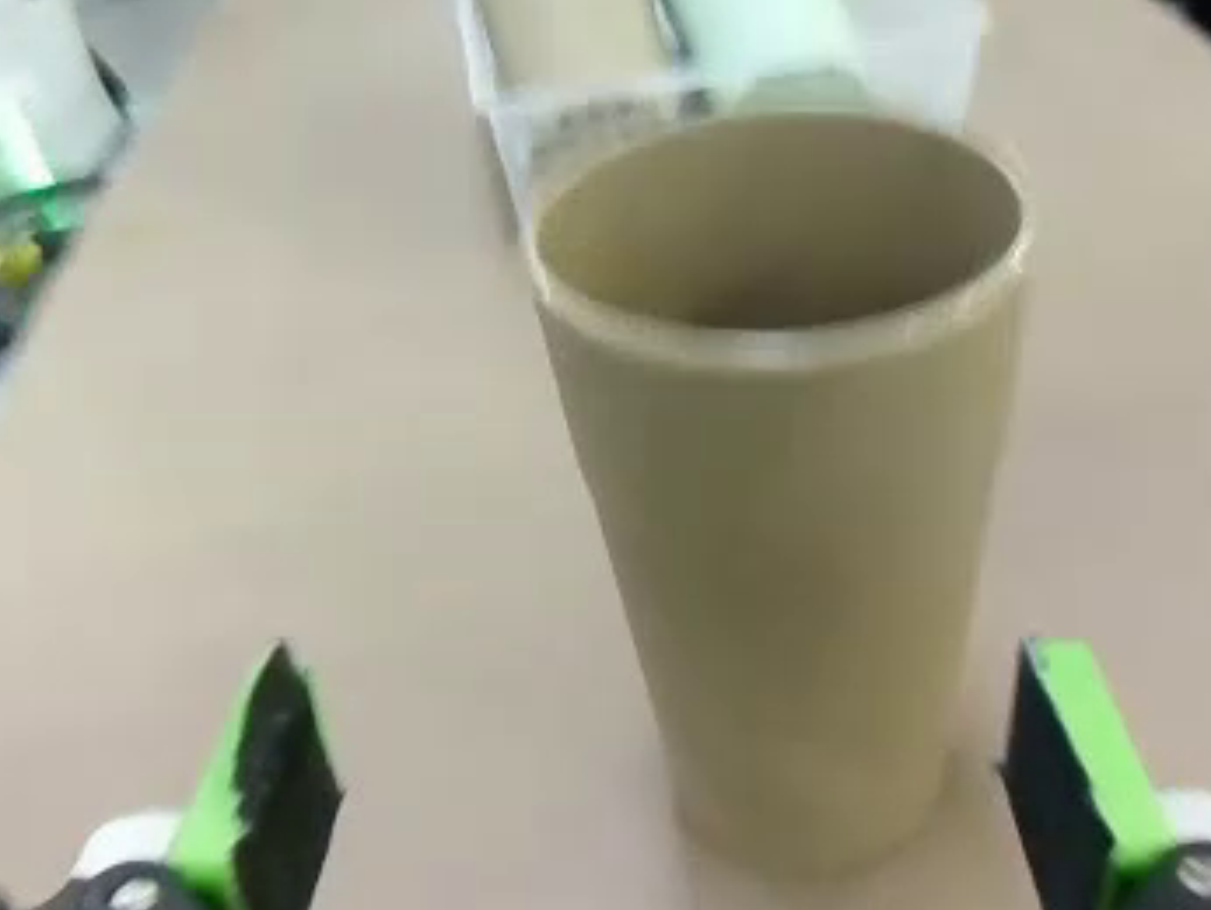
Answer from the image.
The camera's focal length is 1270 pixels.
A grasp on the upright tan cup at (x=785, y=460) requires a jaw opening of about 7.1cm.
